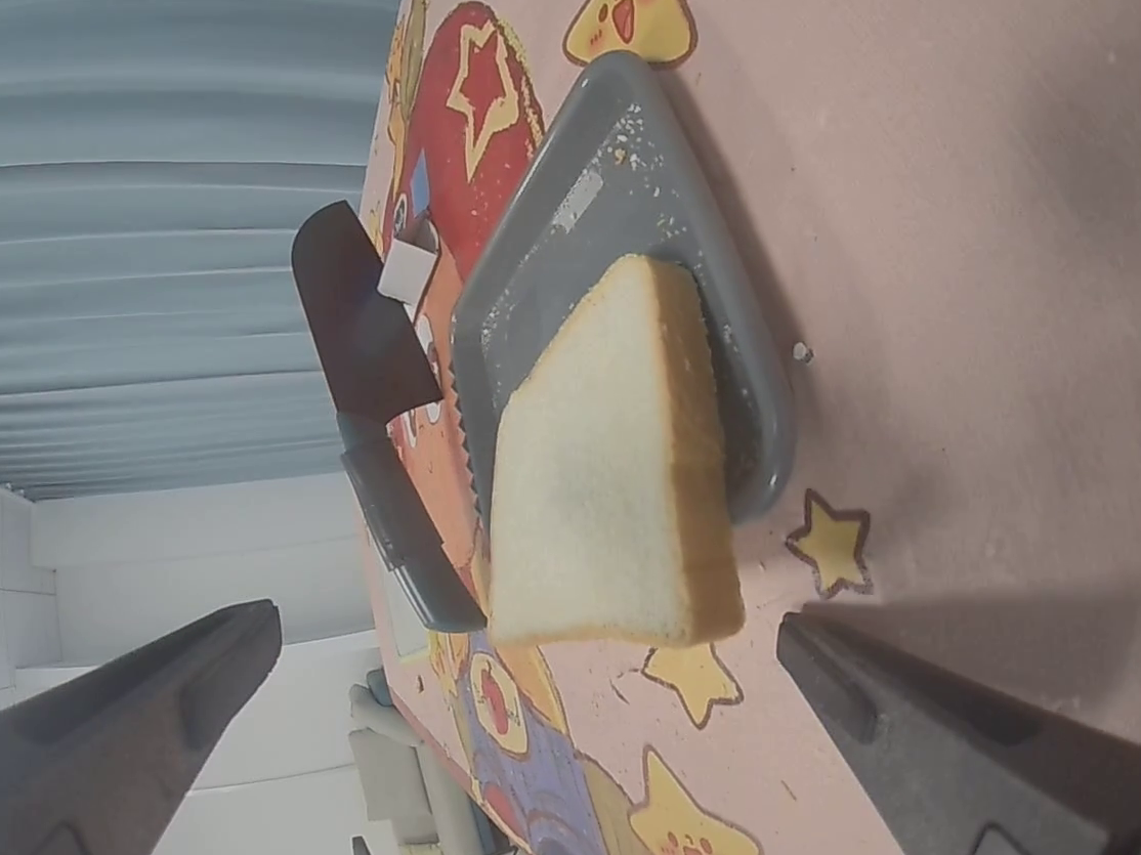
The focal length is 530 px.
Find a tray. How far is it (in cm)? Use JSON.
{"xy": [618, 185], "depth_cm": 13.1}
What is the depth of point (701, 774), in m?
0.117
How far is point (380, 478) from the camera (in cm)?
25.0
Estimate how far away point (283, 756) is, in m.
2.849
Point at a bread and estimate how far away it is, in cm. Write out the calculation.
Pixel: (610, 518)
Edge pixels: (616, 262), (616, 637)
Span in the image = 637 - 262 = 375 px
Actual span ≈ 7.7 cm
Distance from the camera = focal length * actual span / span in the image = 530 * 7.7 / 375 = 10.9 cm
